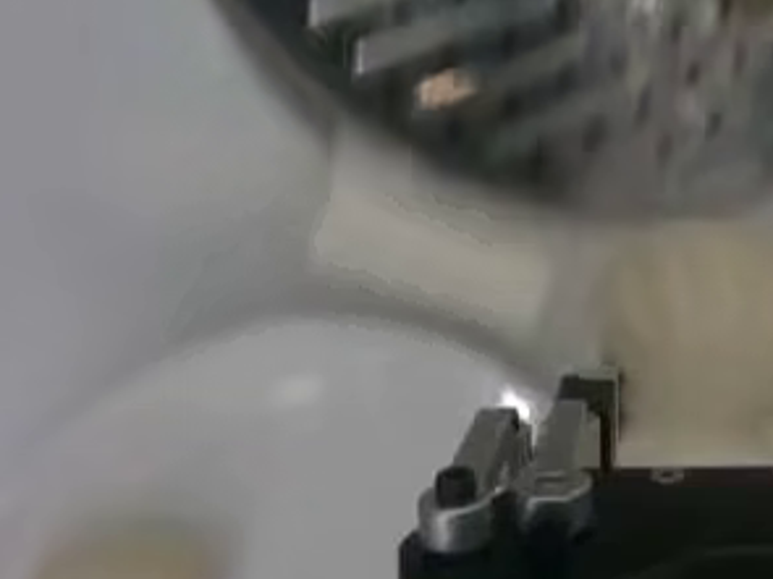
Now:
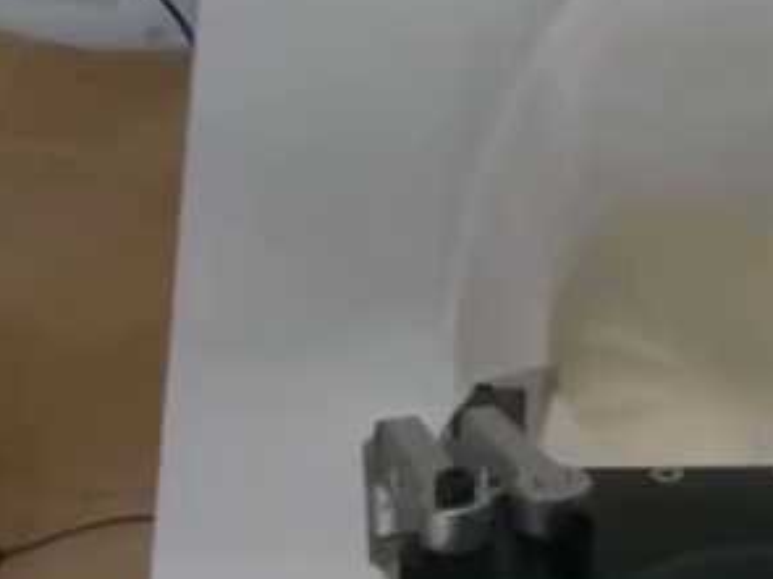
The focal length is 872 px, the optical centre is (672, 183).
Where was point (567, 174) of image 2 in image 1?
[58, 509]
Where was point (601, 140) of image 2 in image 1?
[86, 489]
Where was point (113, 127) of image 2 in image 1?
out of view
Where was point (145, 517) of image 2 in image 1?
out of view
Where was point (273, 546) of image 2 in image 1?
out of view
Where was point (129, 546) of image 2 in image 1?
out of view
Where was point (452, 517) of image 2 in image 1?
on the gripper
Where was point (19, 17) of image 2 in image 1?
out of view
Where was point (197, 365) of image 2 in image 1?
out of view
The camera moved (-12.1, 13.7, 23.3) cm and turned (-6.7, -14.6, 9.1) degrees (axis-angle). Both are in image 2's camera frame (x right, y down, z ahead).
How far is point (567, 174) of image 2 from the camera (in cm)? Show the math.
Same point in image 1: (58, 509)
Lens distortion: too large to triangulate
Depth by eye ≈ 23.9 cm
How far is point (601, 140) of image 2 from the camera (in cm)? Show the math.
Same point in image 1: (86, 489)
Lens distortion: small
Corrected for the turn = (86, 489) rotated by (6.7, 14.6, -9.1) degrees = (418, 410)
Disparity in y = 410 − 140 = 270 px
Pixels from centre = 410 − 183 = 227 px
Depth = (focal length × move down − pixels from centre × move ahead) / disparity = (872 × 13.7 − 227 × 23.3) / 270 = (11946.4 − 5289.1) / 270 = 6657.3 / 270 = 24.7 cm
